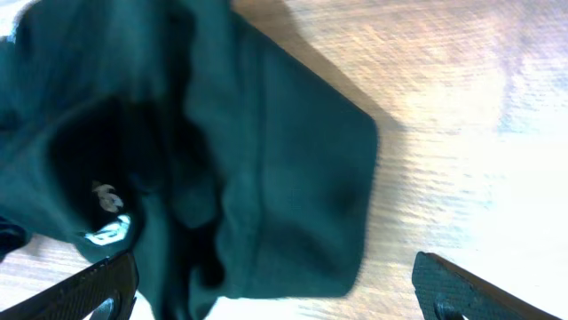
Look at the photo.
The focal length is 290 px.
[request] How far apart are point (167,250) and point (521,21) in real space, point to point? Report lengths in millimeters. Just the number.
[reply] 192
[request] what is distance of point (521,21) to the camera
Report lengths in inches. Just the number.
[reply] 4.9
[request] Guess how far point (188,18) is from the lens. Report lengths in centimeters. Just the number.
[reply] 13.9
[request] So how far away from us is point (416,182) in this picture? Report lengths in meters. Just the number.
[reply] 0.147
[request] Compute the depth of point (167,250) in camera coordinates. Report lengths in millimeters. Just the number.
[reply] 142
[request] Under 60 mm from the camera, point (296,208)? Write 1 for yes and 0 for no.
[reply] 0
